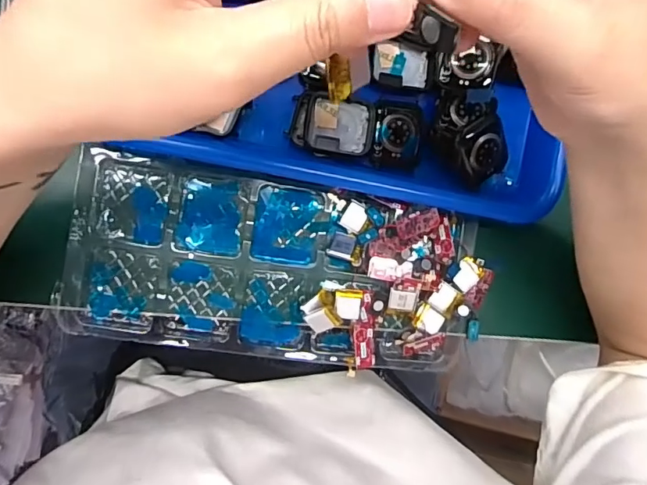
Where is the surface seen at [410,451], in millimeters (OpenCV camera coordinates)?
(55, 132, 313)

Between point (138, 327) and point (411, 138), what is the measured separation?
215 millimetres

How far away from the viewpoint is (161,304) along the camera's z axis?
0.323 meters

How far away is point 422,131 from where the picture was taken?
325 millimetres

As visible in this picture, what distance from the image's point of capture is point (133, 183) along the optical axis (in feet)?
1.036

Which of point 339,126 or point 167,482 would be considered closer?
point 167,482

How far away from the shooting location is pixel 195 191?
31.9cm

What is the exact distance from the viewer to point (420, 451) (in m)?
0.311

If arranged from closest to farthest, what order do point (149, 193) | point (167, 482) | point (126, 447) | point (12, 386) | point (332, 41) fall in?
point (332, 41) < point (167, 482) < point (126, 447) < point (149, 193) < point (12, 386)

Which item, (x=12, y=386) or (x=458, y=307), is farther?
(x=12, y=386)

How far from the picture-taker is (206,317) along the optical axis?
12.88 inches

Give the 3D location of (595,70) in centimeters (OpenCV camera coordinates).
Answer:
(8.4, -5.3, 15.2)

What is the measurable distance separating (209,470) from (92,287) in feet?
0.448

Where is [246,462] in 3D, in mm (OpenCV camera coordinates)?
(-47, 135, 302)

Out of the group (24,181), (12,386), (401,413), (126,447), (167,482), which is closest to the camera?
(24,181)

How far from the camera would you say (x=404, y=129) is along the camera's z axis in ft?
1.046

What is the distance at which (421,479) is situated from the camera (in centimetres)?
29.1

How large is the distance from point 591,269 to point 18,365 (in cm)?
85.0

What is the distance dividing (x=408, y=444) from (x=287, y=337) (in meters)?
0.104

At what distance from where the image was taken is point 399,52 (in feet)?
1.062

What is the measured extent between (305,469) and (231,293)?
0.120 m

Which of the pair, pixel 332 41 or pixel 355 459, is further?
pixel 355 459

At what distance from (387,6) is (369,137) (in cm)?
18.1
